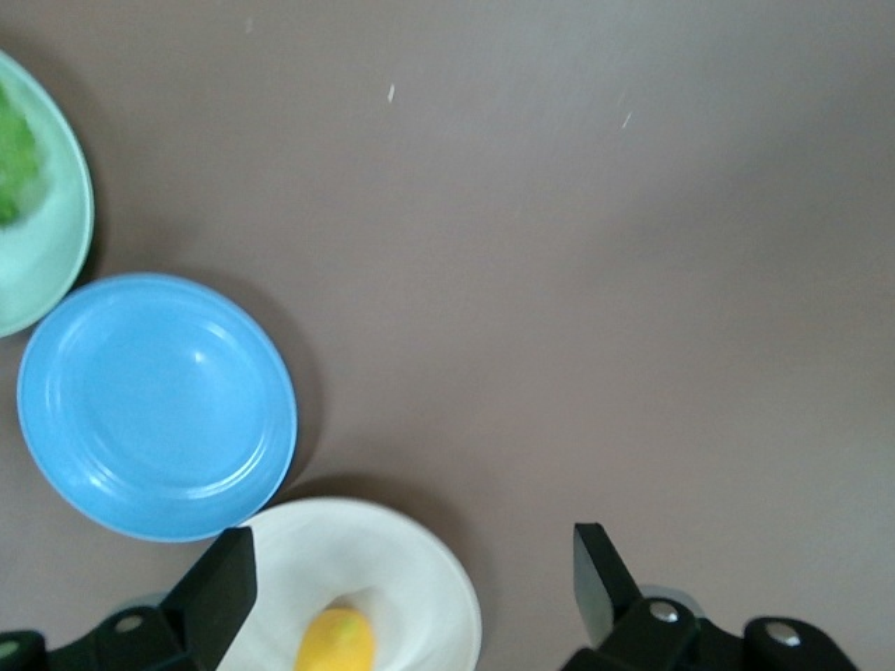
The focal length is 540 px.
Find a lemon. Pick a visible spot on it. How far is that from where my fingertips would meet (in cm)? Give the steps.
Where the fingertips would meet: at (415, 534), depth: about 16.4 cm
Lemon: at (336, 646), depth: about 38.4 cm
Forward = object depth - fingertip depth = 38.4 - 16.4 = 22.0 cm
Right of the fingertips: about -7.1 cm
Down from the fingertips: about 16.2 cm
Distance = sqrt(forward^2 + right^2 + down^2) = sqrt(22.0^2 + (-7.1)^2 + 16.2^2) = 28.2 cm
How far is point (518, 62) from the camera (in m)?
0.354
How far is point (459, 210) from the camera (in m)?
0.375
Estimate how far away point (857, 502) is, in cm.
41.9
